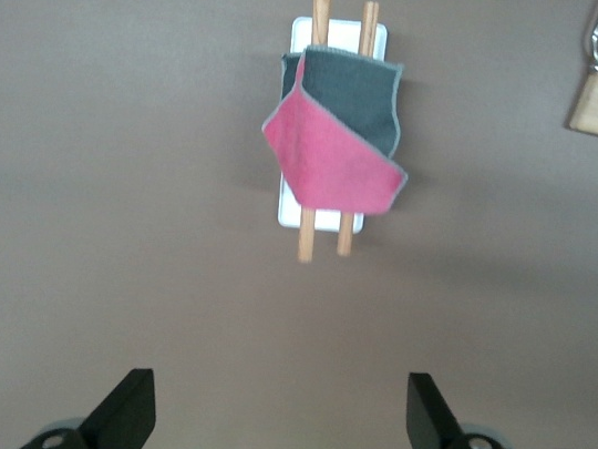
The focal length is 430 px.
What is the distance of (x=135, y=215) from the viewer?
1.835 ft

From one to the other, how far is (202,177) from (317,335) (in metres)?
0.261

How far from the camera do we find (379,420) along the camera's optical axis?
619 mm

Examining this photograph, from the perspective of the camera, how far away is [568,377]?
0.583m

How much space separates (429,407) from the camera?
123 mm

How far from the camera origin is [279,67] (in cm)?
50.2

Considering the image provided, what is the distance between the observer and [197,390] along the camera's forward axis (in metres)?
0.623

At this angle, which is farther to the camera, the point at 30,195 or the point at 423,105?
the point at 30,195

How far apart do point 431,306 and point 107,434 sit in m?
0.508

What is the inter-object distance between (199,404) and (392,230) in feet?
1.248

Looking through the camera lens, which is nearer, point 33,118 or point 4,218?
point 33,118

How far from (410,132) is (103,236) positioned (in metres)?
0.414

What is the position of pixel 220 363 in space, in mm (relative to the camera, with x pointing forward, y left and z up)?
(610, 111, -198)

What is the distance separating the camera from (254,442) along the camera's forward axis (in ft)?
2.108

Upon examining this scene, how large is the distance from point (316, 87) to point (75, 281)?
0.430 metres

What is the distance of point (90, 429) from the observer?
11.5cm

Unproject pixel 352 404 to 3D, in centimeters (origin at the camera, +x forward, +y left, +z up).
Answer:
(61.5, -7.8, -26.1)

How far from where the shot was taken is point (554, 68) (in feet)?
1.586

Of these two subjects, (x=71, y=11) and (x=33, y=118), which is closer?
(x=71, y=11)

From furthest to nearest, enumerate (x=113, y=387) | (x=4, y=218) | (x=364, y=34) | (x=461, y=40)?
(x=113, y=387), (x=4, y=218), (x=461, y=40), (x=364, y=34)

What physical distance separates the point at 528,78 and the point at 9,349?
78.1 centimetres

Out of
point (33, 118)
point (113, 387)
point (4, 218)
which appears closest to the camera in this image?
point (33, 118)

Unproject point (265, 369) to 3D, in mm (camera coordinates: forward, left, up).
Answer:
(608, 48, -207)
